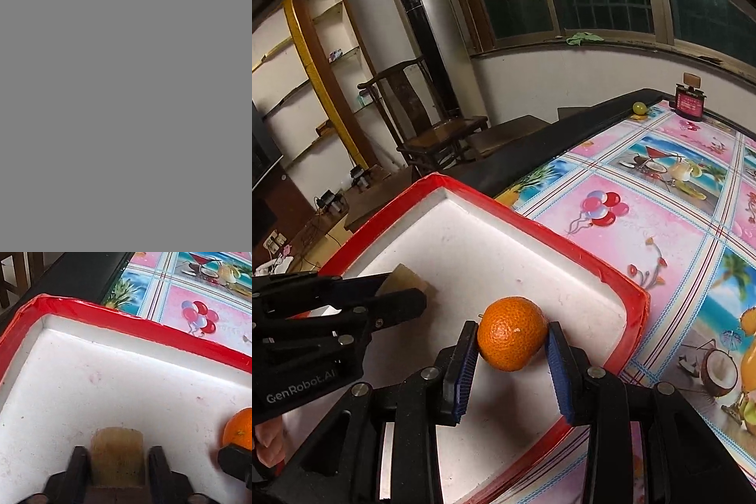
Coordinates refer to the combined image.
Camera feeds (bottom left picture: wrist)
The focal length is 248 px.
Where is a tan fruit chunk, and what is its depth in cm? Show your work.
Position in the image: (116, 457)
Edges: (115, 427), (117, 488)
Span in the image = sqrt((117 - 115)**2 + (488 - 427)**2) = 61 px
True span ~ 2.8 cm
Distance = focal length * true span / span in the image = 248 * 2.8 / 61 = 11.4 cm
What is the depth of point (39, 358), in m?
0.160
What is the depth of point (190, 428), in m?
0.152
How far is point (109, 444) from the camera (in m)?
0.110
